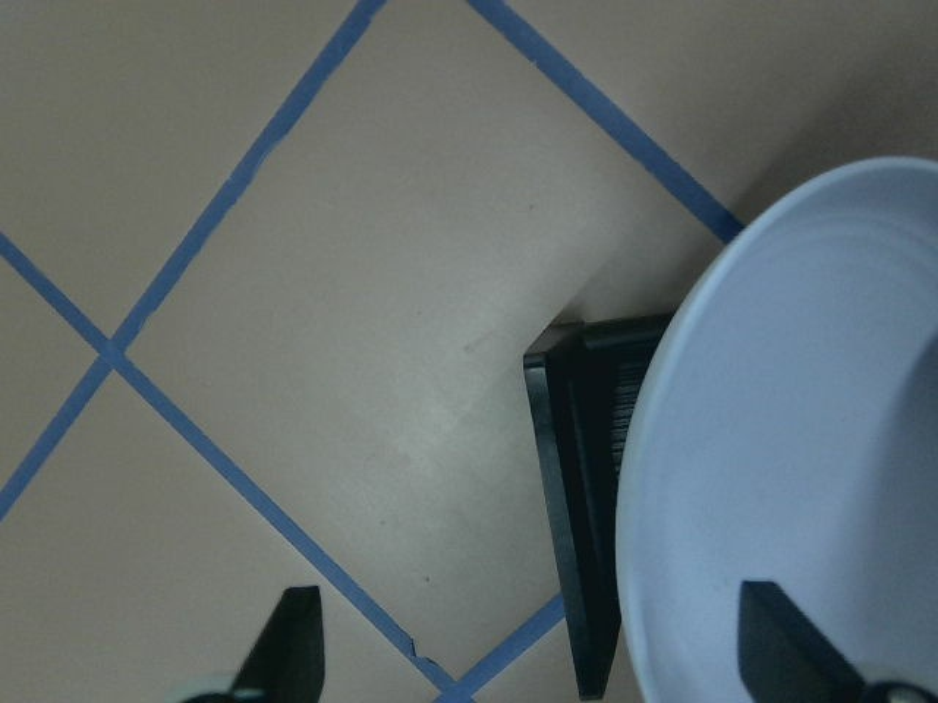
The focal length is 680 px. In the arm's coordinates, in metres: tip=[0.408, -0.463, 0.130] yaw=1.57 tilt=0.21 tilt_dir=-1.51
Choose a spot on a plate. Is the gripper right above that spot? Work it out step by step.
Plate: pixel (780, 462)
Going straight down, the gripper lands at: (549, 515)
Offset right in the image ≈ 0.072 m
Offset up in the image ≈ 0.013 m
Image right, in the arm's axes = (cos(yaw), sin(yaw)) = (cos(1.57), sin(1.57)) = (0.001, 1.000)
Image up, in the arm's axes = (-sin(yaw), cos(yaw)) = (-1.000, 0.001)
Move = offset right × image right + offset up × image up = 0.072 × (0.001, 1.000) + 0.013 × (-1.000, 0.001) = (-0.013, 0.072) m
Target = tip + move = (0.408, -0.463) + (-0.013, 0.072) = (0.395, -0.391) m
Length of the move = √((-0.013)² + 0.072²) = 0.073 m
Lined up (within 0.02 m)? 0.073 ≥ 0.02, so no
